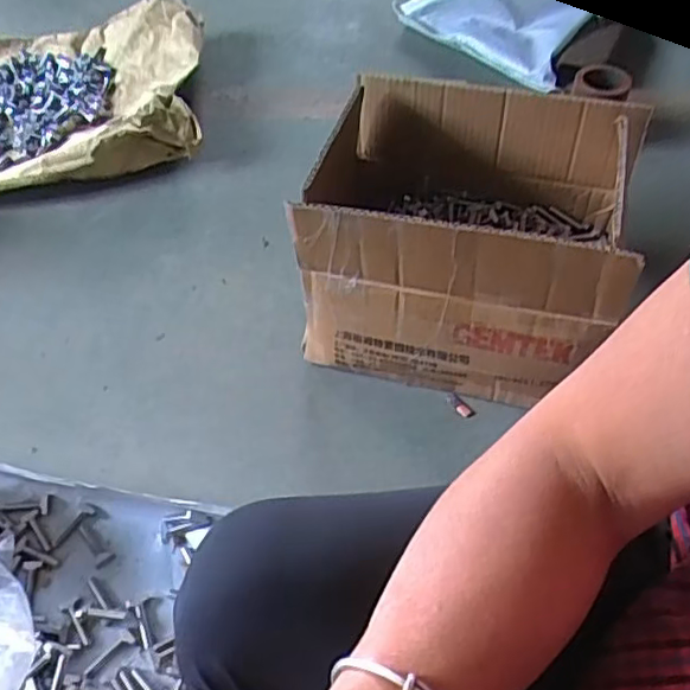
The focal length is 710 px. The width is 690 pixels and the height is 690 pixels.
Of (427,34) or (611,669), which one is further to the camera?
(427,34)

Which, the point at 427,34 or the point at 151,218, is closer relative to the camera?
the point at 151,218

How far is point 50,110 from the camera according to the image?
1.20m

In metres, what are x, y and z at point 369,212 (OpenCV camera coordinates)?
(0.022, -0.122, 0.651)

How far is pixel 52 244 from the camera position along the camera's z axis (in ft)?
3.42

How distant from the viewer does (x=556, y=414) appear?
342 millimetres

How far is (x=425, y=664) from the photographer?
0.938 ft

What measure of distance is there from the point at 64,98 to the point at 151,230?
1.103ft

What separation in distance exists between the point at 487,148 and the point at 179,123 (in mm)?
505

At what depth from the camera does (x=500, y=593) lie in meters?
0.30

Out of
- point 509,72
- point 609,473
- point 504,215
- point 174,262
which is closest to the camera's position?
point 609,473

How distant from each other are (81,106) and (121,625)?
34.62 inches

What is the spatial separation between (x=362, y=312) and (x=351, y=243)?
0.11 meters

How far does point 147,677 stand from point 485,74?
3.596 ft

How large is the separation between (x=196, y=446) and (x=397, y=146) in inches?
16.87

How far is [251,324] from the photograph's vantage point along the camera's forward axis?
96.0cm

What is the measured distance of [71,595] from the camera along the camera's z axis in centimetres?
72.1

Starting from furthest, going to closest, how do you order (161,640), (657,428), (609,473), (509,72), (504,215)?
(509,72), (504,215), (161,640), (609,473), (657,428)

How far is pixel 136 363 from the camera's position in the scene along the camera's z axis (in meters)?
0.91

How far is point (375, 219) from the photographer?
2.140 ft

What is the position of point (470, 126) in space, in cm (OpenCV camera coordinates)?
(14.4, -25.2, 81.6)

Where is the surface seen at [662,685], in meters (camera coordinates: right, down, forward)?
(0.145, 0.156, 0.323)
